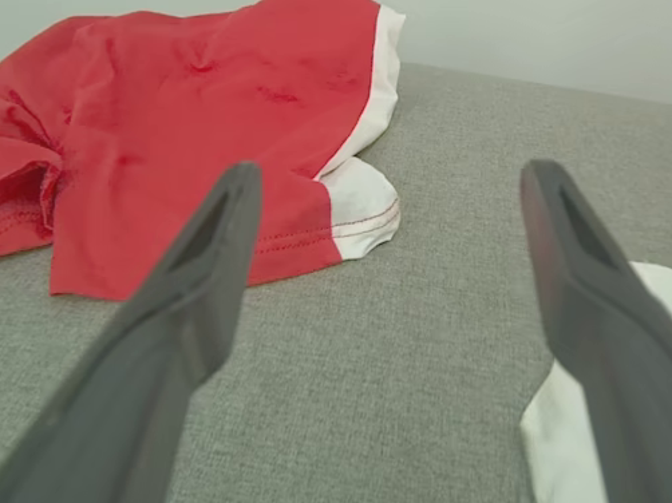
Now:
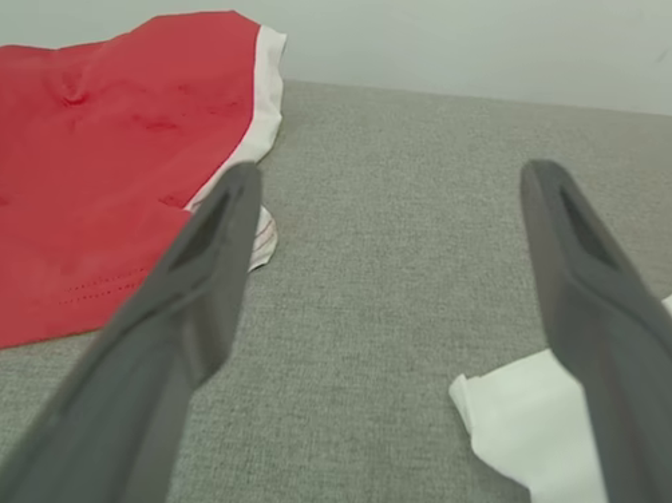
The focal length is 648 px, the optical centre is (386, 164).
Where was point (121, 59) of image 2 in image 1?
[246, 30]
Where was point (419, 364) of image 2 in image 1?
[547, 354]
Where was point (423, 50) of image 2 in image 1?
[529, 38]
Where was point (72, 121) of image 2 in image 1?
[199, 87]
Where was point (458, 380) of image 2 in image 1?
hidden
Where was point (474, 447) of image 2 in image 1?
hidden
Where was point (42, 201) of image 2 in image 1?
[174, 163]
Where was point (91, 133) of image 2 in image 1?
[216, 100]
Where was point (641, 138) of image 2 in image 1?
out of view
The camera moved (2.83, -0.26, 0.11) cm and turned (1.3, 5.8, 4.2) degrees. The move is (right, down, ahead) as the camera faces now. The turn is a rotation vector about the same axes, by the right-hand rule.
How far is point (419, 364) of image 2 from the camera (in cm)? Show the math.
Same point in image 1: (547, 354)
Lens distortion: small
Corrected for the turn = (547, 354) rotated by (-1.3, -5.8, -4.2) degrees = (493, 356)
Shift in x = 493 - 419 = 74 px
Pixels from centre = 493 - 386 = 107 px
Depth = (focal length * move right - pixels from centre * move ahead) / shift = (648 * 2.83 - 107 * 0.11) / 74 = (1833.84 - 11.77) / 74 = 1822.07 / 74 = 24.6 cm
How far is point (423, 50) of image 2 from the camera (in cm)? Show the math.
Same point in image 1: (529, 38)
Lens distortion: small
Corrected for the turn = (529, 38) rotated by (-1.3, -5.8, -4.2) degrees = (452, 48)
Shift in x = 452 - 423 = 29 px
Pixels from centre = 452 - 386 = 66 px
Depth = (focal length * move right - pixels from centre * move ahead) / shift = (648 * 2.83 - 66 * 0.11) / 29 = (1833.84 - 7.26) / 29 = 1826.58 / 29 = 63.0 cm
